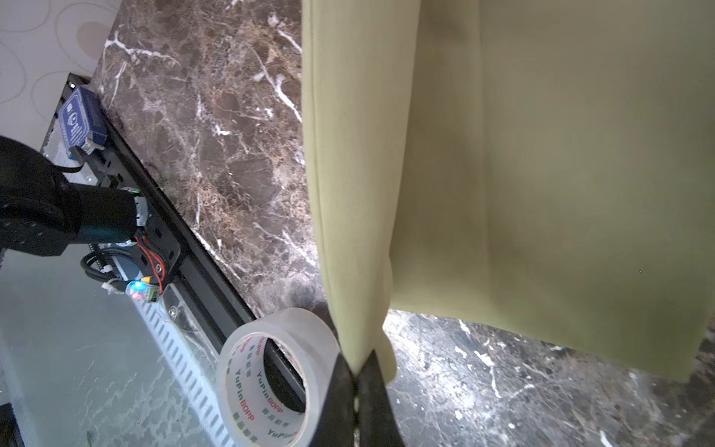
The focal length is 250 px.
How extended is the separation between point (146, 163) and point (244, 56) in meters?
0.196

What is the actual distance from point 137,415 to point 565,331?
46.2cm

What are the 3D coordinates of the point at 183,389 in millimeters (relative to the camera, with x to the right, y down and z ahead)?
(-197, 177, 282)

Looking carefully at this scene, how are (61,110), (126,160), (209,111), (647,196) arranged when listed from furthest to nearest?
(61,110), (126,160), (209,111), (647,196)

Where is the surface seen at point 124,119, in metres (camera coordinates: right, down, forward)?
(-0.337, -0.140, 0.360)

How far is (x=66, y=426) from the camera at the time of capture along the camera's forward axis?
37.1 cm

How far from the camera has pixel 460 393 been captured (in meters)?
0.182

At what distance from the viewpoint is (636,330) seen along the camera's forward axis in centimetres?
14.3

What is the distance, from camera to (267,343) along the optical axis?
9.66 inches

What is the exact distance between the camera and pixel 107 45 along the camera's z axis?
386 mm

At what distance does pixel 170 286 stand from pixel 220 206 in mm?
113

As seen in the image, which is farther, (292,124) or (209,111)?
(209,111)

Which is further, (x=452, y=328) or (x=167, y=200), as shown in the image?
(x=167, y=200)

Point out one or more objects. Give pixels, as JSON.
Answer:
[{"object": "cloth", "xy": [542, 174]}, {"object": "clear tape roll", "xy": [271, 371]}]

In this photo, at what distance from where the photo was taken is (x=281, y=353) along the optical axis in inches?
9.52

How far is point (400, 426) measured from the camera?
0.643ft

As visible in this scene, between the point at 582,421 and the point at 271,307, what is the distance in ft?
0.810

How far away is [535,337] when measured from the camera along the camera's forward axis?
16.5 cm
